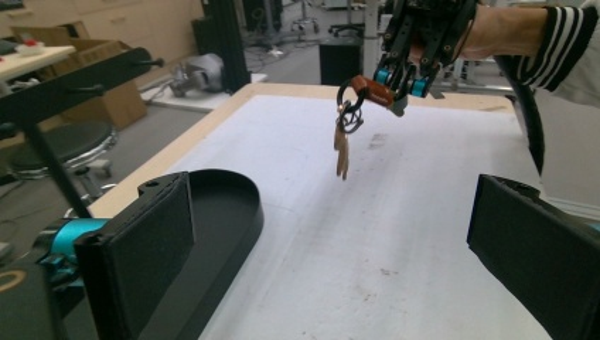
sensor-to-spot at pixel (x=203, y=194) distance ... 42 cm
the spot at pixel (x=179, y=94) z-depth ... 245 cm
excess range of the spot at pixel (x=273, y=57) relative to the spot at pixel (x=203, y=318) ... 295 cm
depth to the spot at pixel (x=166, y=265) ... 7 cm
